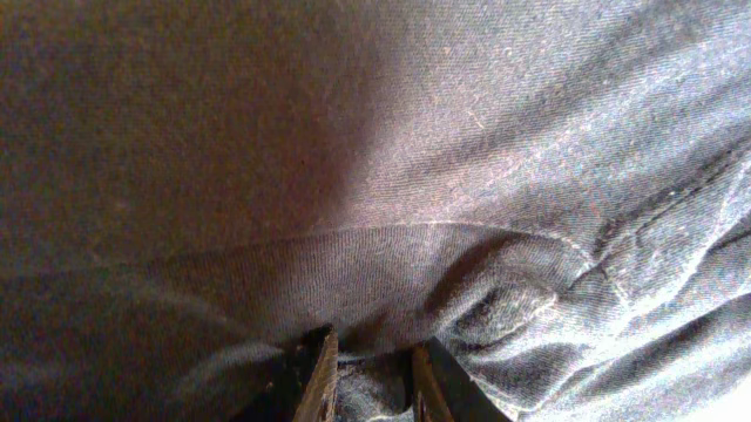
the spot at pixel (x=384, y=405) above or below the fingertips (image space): Below
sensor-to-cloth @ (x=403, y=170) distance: 7.1 cm
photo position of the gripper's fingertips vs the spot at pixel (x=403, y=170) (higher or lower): Lower
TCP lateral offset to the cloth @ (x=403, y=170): Right: 0.6 cm
